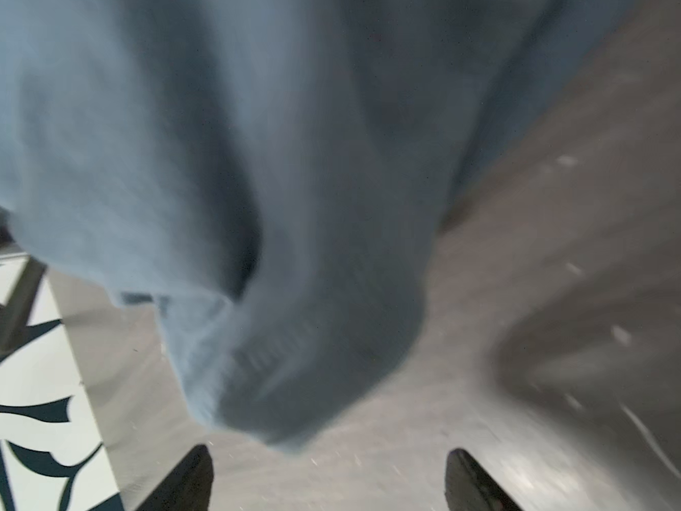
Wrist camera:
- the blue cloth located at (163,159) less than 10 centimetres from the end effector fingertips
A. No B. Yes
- B. Yes
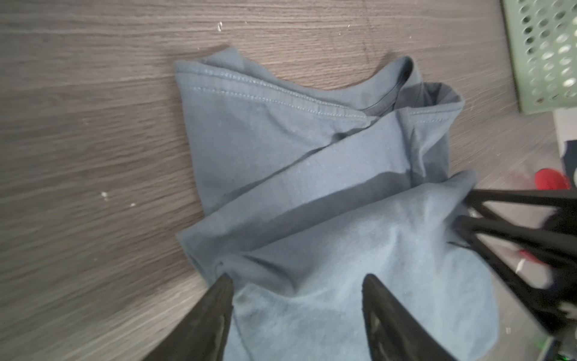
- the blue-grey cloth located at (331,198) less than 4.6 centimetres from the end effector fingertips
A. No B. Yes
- A. No
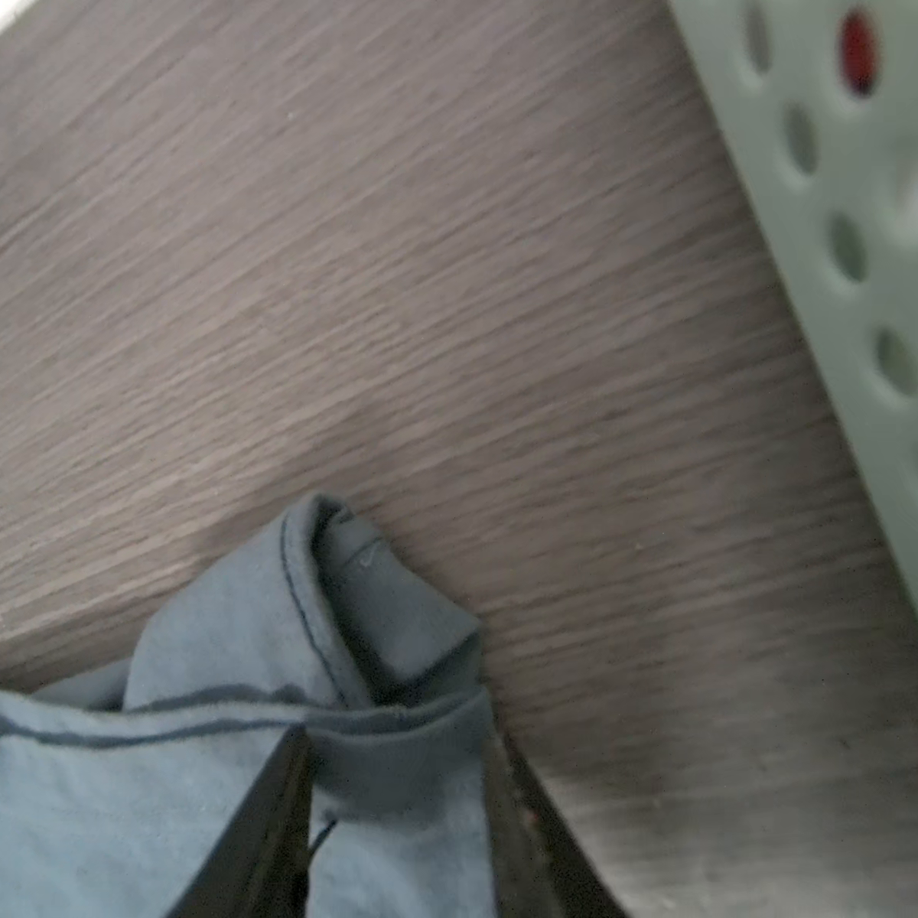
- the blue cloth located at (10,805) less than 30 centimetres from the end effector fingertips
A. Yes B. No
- A. Yes
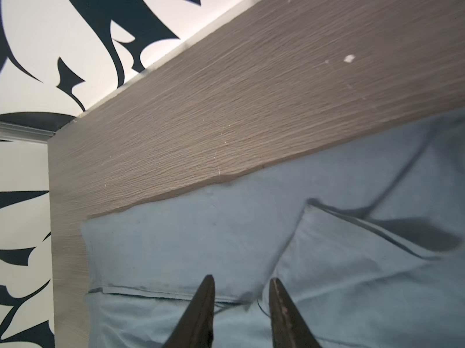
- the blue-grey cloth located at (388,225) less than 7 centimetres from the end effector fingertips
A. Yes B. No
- B. No
